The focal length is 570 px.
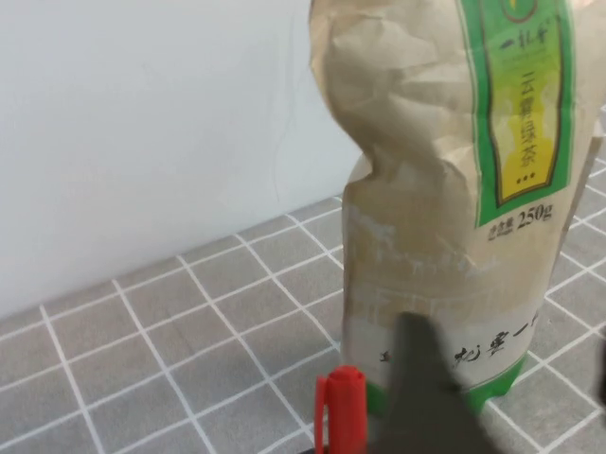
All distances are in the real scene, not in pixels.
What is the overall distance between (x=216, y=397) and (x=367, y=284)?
0.130m

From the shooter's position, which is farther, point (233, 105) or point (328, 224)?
point (328, 224)

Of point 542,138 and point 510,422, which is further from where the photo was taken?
point 510,422

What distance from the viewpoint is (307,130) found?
44.5 cm

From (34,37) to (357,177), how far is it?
20.1 cm

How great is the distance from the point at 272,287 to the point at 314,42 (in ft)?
0.771

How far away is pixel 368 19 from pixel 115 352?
258mm

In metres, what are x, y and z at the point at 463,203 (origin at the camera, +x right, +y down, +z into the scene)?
(0.062, -0.011, 0.213)

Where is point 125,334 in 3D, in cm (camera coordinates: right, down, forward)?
(-10.8, 6.3, 36.4)

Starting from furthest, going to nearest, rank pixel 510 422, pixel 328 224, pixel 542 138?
pixel 328 224
pixel 510 422
pixel 542 138

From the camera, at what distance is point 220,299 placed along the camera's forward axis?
1.273 ft

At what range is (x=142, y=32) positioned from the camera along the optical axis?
334 mm

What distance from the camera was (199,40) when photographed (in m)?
0.356

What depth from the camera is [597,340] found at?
1.166 ft

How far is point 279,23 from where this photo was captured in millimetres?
383

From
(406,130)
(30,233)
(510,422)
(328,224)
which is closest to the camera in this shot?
(406,130)

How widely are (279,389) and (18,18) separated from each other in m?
0.241

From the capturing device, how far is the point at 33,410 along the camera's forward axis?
32.0cm

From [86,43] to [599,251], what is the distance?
14.70 inches

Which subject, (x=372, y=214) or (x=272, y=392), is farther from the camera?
(x=272, y=392)

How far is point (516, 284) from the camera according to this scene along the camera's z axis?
10.13 inches

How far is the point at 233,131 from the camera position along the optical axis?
40.5 centimetres

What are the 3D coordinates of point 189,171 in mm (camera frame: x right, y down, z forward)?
(-75, -44, 401)
